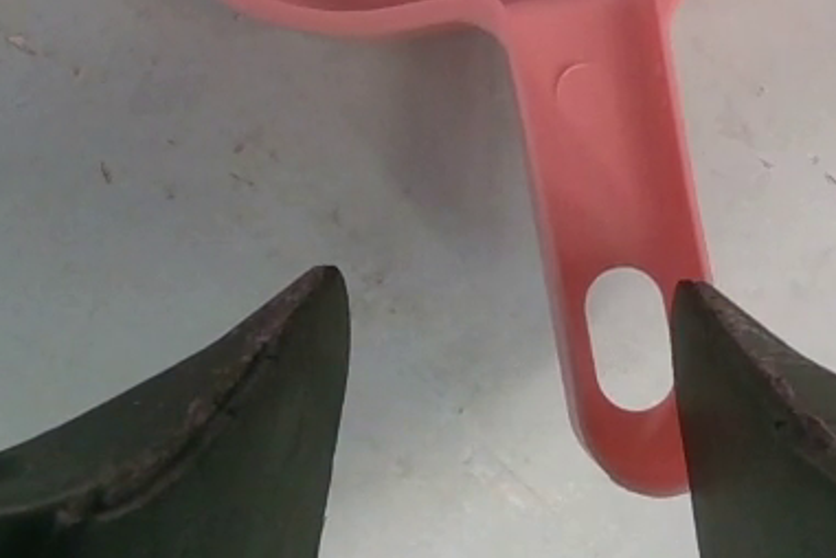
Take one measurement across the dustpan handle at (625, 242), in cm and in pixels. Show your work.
Actual size ≈ 2.6 cm
Edge pixels: (544, 258), (699, 228)
Size in the image = √((699 - 544)² + (258 - 228)²) = 158 px
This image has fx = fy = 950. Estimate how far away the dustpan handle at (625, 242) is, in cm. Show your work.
Depth = focal length × actual size / size in the image = 950 × 2.6 / 158 = 15.6 cm
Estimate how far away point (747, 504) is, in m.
0.099
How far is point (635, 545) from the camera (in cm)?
19.5
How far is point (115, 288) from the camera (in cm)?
18.3
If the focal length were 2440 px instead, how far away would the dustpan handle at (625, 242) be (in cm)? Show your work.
Depth = focal length × actual size / size in the image = 2440 × 2.6 / 158 = 40.2 cm
